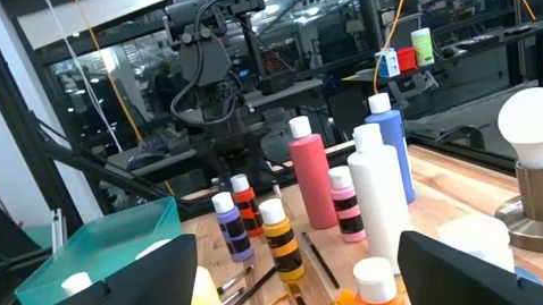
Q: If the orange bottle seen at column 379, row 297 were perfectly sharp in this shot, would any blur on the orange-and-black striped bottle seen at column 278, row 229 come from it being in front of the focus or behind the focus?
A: behind the focus
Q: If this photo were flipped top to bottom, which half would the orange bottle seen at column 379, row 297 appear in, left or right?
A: right
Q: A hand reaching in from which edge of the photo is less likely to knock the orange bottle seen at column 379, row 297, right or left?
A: left
